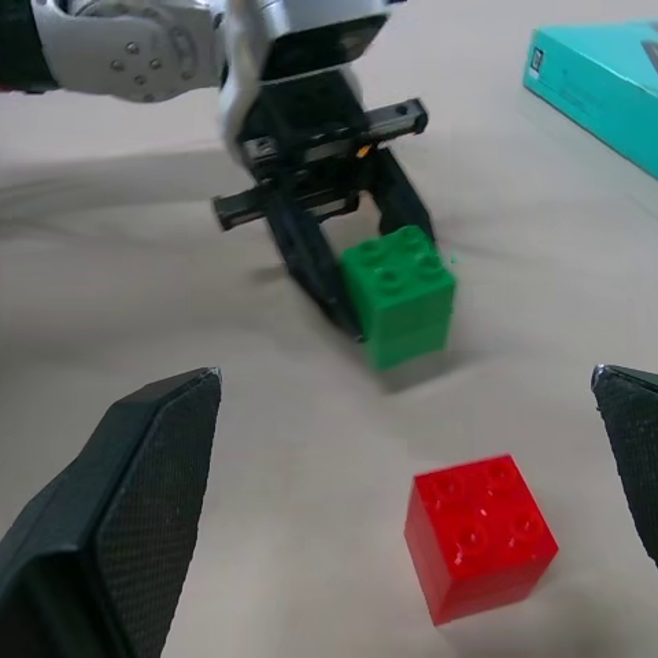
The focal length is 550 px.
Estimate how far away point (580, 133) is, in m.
0.389
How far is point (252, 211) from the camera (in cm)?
23.7
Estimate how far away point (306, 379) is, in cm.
22.0
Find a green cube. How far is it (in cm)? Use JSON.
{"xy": [400, 287], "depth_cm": 18.8}
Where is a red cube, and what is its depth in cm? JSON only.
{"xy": [480, 540], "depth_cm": 13.5}
